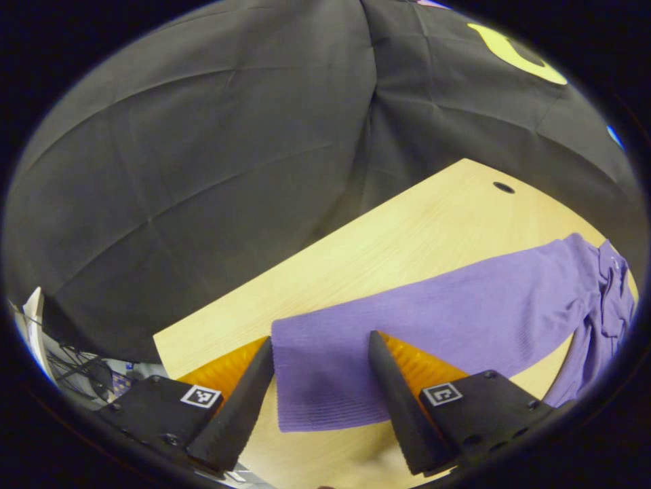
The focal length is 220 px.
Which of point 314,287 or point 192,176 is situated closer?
point 314,287

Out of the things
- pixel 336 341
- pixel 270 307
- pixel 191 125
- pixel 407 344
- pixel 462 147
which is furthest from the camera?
pixel 462 147

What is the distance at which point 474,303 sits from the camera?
16.4 cm

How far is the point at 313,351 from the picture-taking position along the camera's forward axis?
145mm

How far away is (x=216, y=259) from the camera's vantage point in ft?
2.101

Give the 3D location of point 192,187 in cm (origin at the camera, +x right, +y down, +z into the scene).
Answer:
(-35.2, -17.4, 47.8)

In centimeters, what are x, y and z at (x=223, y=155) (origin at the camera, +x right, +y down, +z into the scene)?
(-27.5, -27.4, 49.7)

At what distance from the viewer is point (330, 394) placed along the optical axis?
117mm

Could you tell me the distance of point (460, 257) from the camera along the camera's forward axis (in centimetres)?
22.8

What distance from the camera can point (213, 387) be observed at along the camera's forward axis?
7.0cm

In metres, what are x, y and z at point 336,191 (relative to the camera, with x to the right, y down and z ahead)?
(0.044, -0.252, 0.891)

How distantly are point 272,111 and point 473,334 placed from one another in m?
0.710

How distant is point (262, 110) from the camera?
49.2 cm

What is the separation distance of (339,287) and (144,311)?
0.692 m

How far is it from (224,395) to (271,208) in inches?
27.02

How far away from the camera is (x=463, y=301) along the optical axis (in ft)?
0.553

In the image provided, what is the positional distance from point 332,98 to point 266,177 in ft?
1.364

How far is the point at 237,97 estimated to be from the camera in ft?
1.372

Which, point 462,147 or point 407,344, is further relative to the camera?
point 462,147

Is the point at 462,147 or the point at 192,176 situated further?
the point at 462,147

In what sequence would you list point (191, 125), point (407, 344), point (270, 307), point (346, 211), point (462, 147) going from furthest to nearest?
point (346, 211)
point (462, 147)
point (191, 125)
point (270, 307)
point (407, 344)

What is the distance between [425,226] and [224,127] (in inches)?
21.59

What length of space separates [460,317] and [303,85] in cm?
76.9
